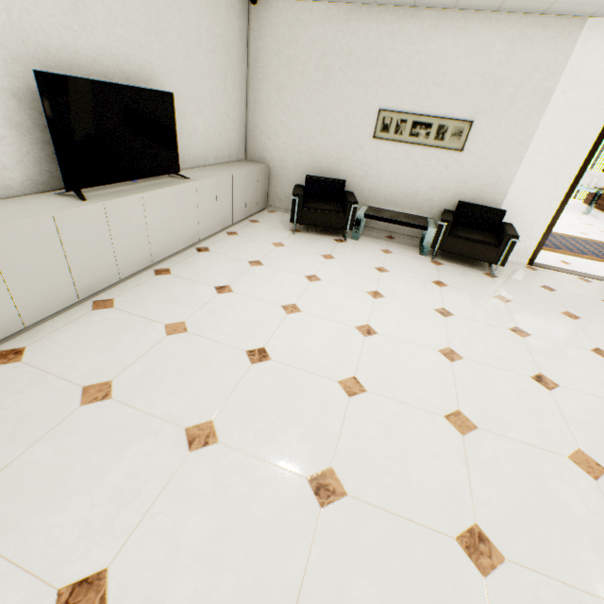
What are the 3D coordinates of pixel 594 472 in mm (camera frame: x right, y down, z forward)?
(1779, 1038, 1840)

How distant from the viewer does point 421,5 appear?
387 cm

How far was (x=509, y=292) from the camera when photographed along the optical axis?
395 cm

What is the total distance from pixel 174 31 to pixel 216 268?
8.81ft

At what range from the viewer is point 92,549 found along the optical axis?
125 centimetres

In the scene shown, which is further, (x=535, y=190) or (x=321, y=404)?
(x=535, y=190)

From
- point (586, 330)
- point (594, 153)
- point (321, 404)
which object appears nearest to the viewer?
point (321, 404)

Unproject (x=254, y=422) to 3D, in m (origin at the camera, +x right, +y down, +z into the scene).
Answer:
(-0.29, 0.74, 1.85)

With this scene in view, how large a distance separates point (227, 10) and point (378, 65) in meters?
2.21

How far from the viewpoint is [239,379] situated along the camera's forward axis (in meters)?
2.12

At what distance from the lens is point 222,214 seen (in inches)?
173

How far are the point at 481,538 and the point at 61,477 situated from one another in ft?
6.74

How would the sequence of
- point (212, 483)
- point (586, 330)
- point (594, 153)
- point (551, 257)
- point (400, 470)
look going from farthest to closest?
point (551, 257) > point (594, 153) > point (586, 330) > point (400, 470) > point (212, 483)

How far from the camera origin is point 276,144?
532 centimetres

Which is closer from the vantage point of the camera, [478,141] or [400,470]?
[400,470]

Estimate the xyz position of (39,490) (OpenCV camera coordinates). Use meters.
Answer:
(-1.22, 0.88, 1.41)

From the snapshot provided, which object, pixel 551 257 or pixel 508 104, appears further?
pixel 551 257

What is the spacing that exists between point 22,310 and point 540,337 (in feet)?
15.0

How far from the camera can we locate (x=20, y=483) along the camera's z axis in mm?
1419

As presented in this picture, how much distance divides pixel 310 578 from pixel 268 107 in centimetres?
588

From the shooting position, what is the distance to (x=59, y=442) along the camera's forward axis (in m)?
1.60

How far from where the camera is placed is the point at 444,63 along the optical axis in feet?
13.6

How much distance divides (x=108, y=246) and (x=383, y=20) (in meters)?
4.63
